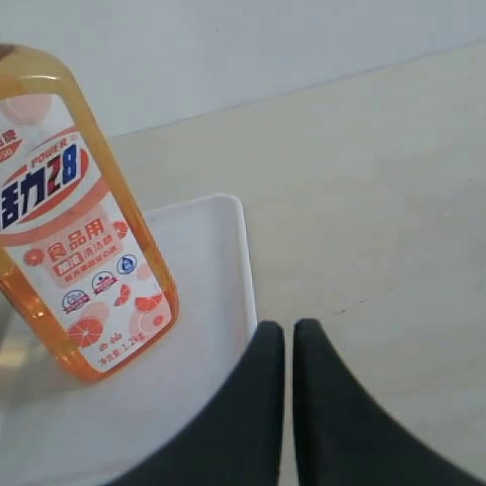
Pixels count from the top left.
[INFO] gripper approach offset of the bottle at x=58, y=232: 17 centimetres.
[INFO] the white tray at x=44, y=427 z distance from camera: 33 centimetres.
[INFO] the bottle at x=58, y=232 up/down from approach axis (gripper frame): Down by 4 centimetres.
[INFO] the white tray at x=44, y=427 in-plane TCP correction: Left by 16 centimetres and down by 17 centimetres.
